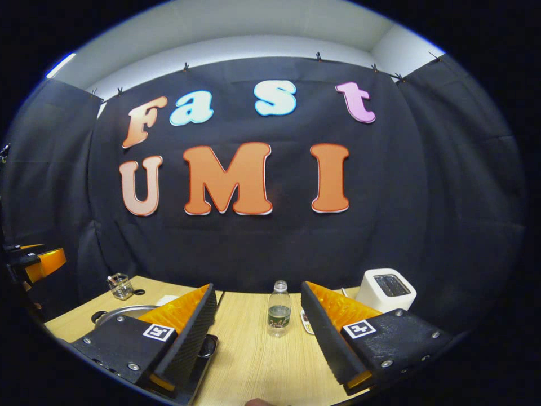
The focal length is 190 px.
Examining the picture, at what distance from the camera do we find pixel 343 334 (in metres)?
0.063

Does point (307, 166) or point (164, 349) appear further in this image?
point (307, 166)

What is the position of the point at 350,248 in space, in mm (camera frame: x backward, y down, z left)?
(-683, 197, -328)

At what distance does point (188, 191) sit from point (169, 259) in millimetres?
364

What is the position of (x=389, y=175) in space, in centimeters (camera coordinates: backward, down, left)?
(-69.7, -15.3, -53.2)

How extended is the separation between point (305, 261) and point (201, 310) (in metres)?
0.644

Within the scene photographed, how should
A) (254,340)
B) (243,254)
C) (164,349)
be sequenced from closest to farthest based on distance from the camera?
1. (164,349)
2. (254,340)
3. (243,254)

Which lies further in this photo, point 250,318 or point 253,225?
point 253,225

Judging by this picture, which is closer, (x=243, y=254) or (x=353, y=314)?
(x=353, y=314)

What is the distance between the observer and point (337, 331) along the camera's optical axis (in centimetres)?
6.7

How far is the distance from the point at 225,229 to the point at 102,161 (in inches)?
34.67

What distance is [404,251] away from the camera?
678 mm

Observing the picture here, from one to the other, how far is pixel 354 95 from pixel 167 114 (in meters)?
0.935

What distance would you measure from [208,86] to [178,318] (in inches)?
40.72

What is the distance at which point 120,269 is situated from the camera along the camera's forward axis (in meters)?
0.760

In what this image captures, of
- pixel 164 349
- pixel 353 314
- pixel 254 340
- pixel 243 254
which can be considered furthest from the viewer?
pixel 243 254

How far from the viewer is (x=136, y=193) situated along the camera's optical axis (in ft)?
2.410

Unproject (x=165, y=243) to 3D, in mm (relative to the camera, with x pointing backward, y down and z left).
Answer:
(-714, 196, 463)

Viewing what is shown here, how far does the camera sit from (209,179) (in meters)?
0.702

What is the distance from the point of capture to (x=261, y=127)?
714mm

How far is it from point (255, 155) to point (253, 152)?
0.016 metres

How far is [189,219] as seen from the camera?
28.02 inches

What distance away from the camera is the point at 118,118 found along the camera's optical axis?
712mm
